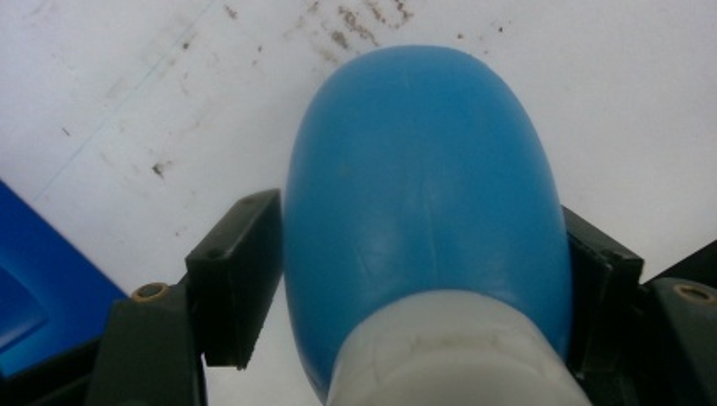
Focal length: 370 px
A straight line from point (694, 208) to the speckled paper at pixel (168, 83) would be 320 millimetres long.
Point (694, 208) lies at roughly 220 millimetres from the camera.
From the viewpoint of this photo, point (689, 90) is 200 millimetres away.
